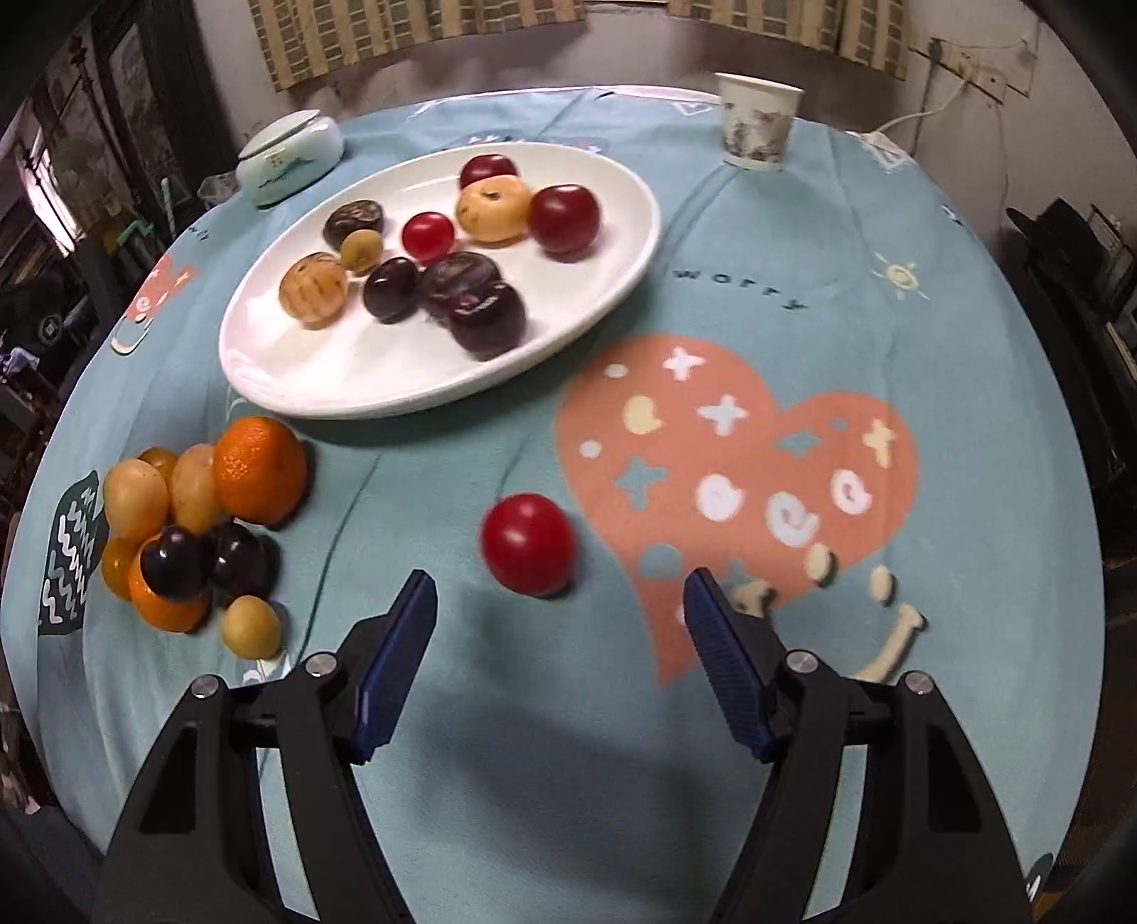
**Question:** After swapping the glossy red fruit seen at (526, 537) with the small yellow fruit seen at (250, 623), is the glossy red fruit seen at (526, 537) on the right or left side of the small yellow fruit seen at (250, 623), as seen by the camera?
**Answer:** left

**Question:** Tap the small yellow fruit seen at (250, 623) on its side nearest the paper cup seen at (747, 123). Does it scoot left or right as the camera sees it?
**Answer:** left

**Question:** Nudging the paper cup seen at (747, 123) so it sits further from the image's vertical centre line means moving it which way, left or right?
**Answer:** right

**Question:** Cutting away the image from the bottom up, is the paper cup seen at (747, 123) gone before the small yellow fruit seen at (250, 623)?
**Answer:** no

